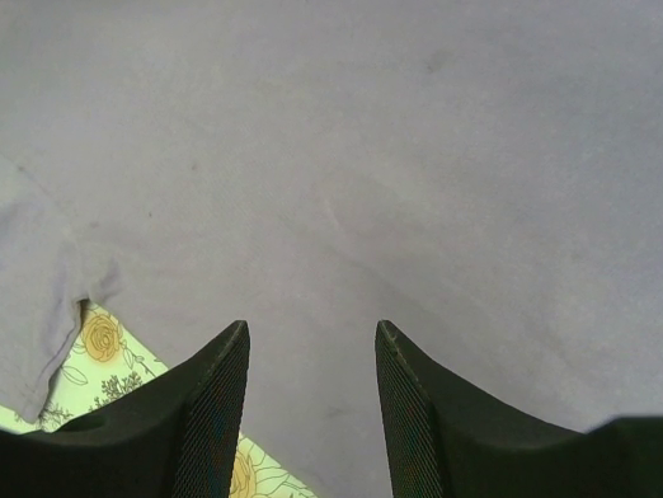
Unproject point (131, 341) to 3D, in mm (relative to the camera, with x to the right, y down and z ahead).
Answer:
(-112, 52, 274)

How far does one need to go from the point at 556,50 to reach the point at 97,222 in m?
0.25

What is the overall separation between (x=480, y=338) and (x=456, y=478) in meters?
0.16

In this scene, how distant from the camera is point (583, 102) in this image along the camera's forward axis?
20.7cm

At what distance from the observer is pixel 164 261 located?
0.882ft

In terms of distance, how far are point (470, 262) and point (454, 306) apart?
20 mm

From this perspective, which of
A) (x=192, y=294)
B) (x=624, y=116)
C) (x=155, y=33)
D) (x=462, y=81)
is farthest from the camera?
(x=155, y=33)

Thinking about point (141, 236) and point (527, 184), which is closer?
point (527, 184)

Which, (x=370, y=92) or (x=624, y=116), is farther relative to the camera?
(x=370, y=92)

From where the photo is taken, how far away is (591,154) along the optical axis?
204 millimetres

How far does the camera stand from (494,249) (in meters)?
0.21

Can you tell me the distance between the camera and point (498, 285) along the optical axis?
0.695ft

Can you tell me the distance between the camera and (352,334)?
9.10 inches

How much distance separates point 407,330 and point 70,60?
262 mm

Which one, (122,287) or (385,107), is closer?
(385,107)

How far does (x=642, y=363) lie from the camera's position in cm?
19.3

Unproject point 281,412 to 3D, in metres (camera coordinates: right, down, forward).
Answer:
(-0.025, 0.080, 0.240)

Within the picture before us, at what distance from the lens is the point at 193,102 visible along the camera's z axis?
0.888ft

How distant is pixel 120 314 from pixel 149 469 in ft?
0.78

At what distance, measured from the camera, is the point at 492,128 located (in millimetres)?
218

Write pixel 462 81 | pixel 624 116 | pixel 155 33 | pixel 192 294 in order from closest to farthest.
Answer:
pixel 624 116 < pixel 462 81 < pixel 192 294 < pixel 155 33

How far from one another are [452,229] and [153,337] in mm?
168

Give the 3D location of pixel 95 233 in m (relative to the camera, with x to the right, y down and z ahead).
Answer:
(-0.138, -0.009, 0.287)
